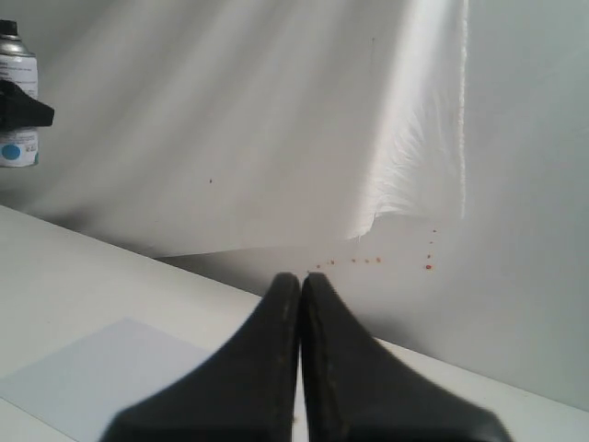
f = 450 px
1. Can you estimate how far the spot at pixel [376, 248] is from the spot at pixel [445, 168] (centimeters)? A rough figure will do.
17 cm.
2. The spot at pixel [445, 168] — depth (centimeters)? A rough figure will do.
68 cm.
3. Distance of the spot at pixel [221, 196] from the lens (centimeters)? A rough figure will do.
84 cm.
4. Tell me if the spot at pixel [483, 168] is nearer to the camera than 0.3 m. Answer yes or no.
No.
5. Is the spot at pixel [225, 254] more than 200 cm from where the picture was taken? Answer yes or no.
No.
